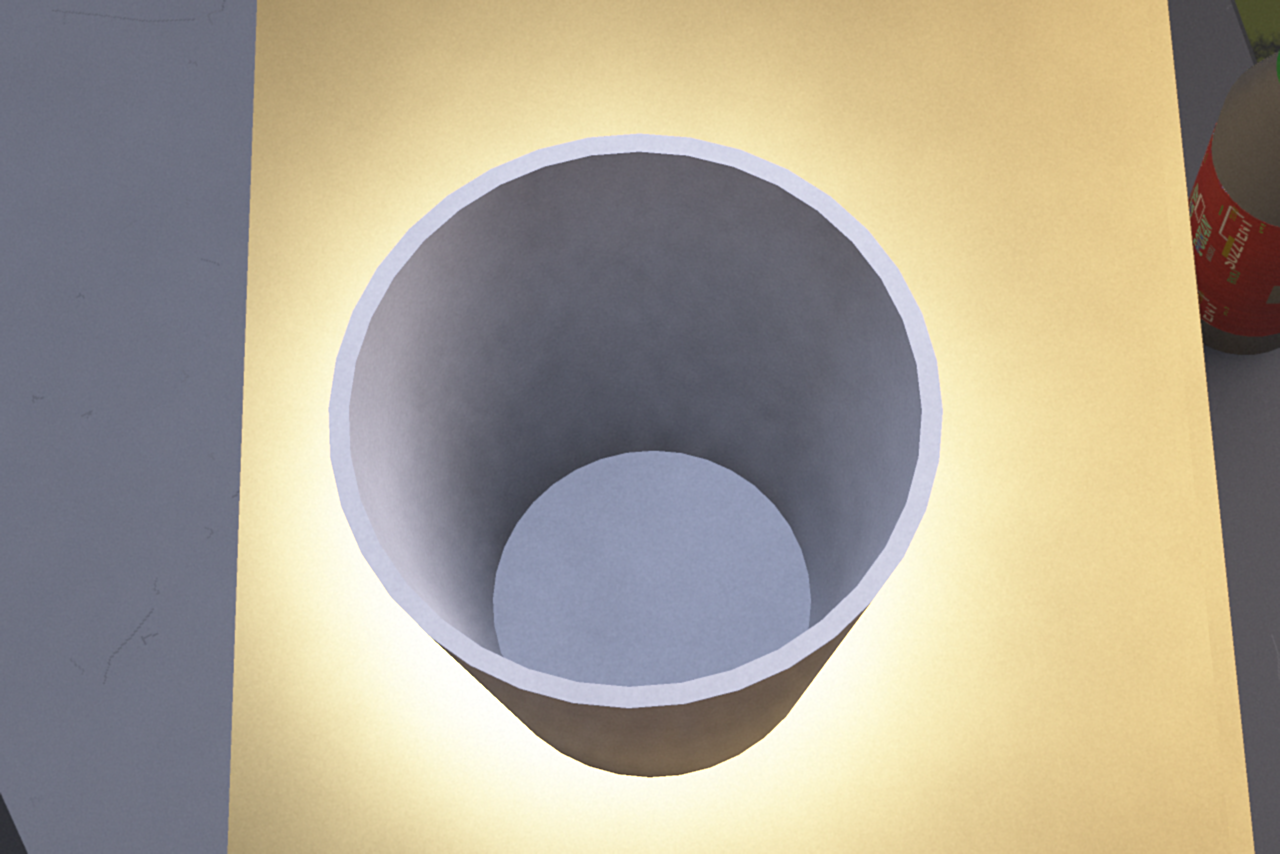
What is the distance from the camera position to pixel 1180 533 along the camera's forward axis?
0.48 meters

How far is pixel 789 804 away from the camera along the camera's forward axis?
1.525 feet

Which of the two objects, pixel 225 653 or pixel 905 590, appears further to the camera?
pixel 225 653

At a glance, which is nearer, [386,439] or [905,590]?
[386,439]

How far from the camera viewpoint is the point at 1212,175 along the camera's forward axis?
2.482 feet

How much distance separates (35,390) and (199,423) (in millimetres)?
53

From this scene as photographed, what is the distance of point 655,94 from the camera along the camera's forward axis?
51.5 cm

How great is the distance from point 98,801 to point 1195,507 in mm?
412

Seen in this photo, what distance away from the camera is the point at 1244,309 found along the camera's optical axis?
2.621ft

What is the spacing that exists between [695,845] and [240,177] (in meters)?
0.45

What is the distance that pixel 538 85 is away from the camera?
1.693 ft

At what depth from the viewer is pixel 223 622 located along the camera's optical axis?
0.81 m

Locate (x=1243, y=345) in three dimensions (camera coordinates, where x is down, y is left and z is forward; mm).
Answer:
(-25, -184, 823)

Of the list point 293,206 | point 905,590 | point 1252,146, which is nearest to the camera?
point 905,590

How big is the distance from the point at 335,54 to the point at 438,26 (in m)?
0.02

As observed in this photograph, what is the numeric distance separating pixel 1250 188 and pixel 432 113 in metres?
0.30

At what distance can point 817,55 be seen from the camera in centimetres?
51.6

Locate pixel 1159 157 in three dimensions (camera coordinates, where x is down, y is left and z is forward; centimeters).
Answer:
(-5.1, -9.8, 50.7)

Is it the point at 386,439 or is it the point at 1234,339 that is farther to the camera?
the point at 1234,339

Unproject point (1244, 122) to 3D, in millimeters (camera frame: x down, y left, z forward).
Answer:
(-82, -163, 729)

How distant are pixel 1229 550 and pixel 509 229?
447 millimetres

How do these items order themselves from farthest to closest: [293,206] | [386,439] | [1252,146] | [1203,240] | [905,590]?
[1203,240] → [1252,146] → [293,206] → [905,590] → [386,439]

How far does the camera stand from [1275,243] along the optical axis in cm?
75.5
